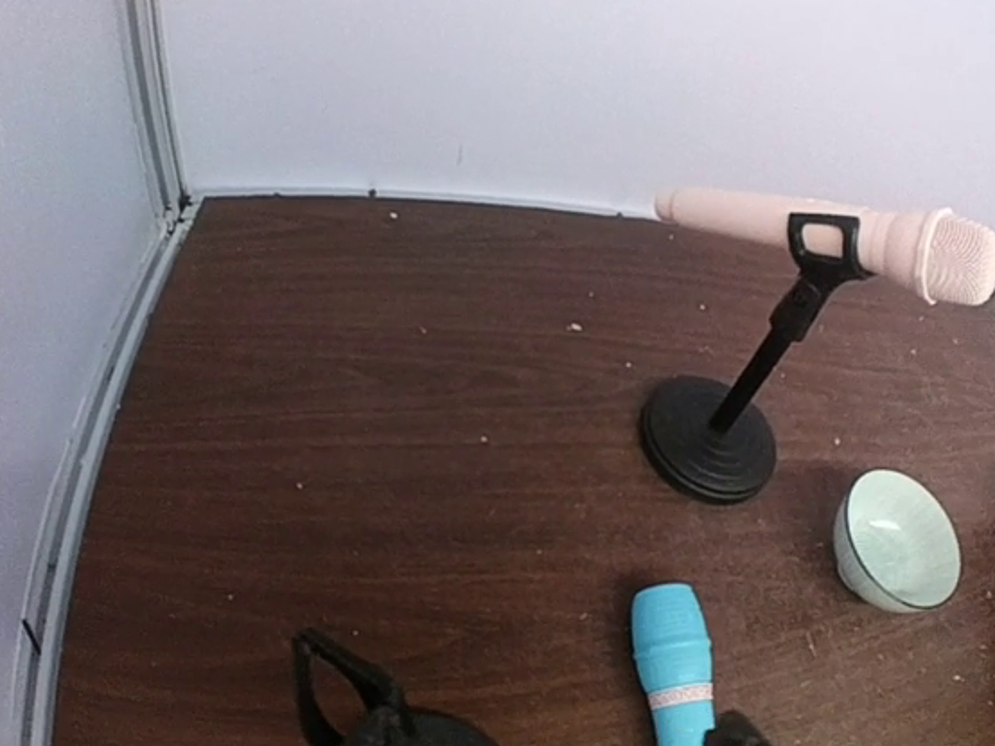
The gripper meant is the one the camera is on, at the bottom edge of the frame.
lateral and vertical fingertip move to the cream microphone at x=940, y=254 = Right by 18 cm and up by 6 cm.
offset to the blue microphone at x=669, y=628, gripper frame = Right by 6 cm, down by 15 cm and forward by 19 cm.
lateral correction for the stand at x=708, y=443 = Right.
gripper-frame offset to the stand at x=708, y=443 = Right by 11 cm, down by 10 cm and forward by 33 cm.
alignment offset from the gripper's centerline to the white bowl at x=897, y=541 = Right by 26 cm and down by 16 cm.
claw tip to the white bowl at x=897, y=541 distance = 41 cm.
